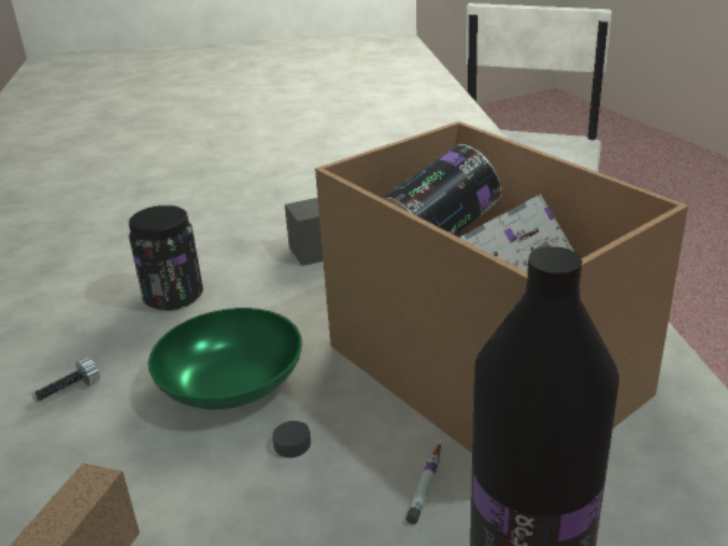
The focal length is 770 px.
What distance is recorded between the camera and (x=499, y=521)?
19.15 inches

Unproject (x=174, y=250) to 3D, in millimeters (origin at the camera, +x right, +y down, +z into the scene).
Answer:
(-221, -27, 928)

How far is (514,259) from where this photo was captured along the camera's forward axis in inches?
28.57

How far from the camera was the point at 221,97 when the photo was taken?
167.1 centimetres

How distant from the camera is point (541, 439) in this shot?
0.44m

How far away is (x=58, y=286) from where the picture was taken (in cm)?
103.5

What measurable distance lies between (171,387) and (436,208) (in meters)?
0.33

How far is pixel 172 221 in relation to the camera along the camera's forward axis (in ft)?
3.04

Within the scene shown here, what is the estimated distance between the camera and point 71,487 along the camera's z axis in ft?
2.07

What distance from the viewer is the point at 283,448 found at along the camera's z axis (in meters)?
0.74

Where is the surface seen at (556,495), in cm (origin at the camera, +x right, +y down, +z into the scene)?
(11.6, 13.3, 45.8)

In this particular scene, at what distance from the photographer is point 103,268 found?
1.07 meters

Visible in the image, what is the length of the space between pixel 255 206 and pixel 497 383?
2.691 ft

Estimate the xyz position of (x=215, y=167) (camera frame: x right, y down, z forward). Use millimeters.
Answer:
(-254, -183, 1349)

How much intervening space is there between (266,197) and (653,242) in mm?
715
